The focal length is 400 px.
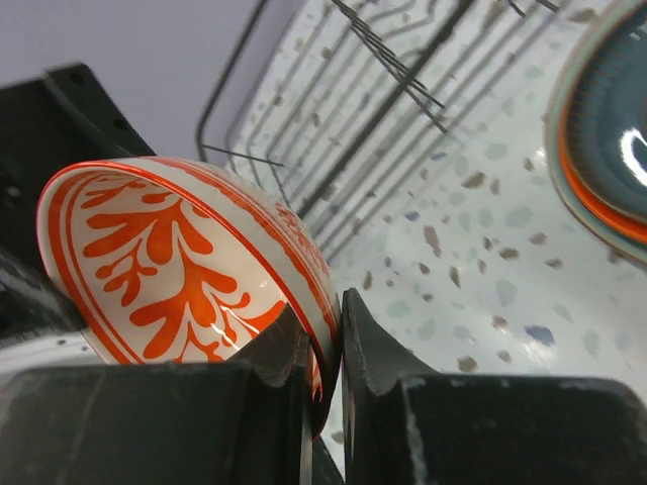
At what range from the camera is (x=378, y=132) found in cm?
41.6

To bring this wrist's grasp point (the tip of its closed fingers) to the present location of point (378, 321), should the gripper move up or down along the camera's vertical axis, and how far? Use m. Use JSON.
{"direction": "down", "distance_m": 0.052}

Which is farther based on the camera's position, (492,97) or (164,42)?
(164,42)

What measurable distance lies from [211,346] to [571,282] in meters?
0.228

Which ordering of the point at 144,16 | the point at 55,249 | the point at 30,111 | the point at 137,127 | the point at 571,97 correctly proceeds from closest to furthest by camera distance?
the point at 55,249
the point at 30,111
the point at 571,97
the point at 144,16
the point at 137,127

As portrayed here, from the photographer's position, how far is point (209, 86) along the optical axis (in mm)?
627

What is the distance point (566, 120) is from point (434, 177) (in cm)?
13.2

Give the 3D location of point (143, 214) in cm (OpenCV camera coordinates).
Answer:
(-7.3, -1.3, 15.2)

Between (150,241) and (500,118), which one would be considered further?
(500,118)

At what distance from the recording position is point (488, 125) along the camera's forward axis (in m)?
0.321

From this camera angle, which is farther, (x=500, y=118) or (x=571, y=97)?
(x=500, y=118)

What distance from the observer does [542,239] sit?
0.908 ft

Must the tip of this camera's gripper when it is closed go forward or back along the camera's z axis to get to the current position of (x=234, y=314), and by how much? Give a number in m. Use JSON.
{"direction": "forward", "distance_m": 0.027}

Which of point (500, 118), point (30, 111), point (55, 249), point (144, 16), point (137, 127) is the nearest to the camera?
point (55, 249)

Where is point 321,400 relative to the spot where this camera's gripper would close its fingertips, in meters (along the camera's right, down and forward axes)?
(-0.001, 0.022, -0.046)

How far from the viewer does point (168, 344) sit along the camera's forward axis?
169mm

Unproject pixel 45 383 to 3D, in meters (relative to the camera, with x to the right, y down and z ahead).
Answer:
(-0.024, 0.011, 0.033)

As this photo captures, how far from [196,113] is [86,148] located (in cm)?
46.6

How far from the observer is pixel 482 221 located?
313 millimetres

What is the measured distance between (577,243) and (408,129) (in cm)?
18.9

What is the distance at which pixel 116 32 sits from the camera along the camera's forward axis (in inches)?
20.94

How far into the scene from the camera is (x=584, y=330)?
24.9 centimetres

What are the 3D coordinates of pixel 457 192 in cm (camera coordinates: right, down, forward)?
(10.6, -4.7, 33.4)

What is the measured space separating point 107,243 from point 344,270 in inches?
11.49

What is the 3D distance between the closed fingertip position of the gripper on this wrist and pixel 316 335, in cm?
5.2

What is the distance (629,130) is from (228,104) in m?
0.578

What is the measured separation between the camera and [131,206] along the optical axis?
147 mm
